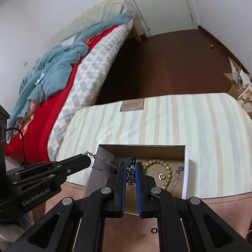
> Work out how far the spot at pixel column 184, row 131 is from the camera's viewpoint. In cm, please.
26.6 centimeters
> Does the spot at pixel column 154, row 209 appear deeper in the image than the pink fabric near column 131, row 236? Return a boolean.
false
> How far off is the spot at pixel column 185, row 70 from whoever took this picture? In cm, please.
99.3 centimeters
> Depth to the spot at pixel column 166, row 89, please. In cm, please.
97.0 centimeters
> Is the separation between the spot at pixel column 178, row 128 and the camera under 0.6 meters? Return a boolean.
true
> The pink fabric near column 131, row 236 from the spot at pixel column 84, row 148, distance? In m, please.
0.275 meters
